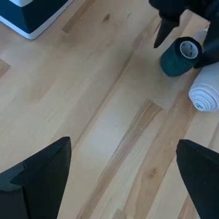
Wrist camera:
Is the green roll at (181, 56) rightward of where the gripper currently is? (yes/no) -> yes
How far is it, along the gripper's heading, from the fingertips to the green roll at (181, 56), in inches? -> 8.3 in
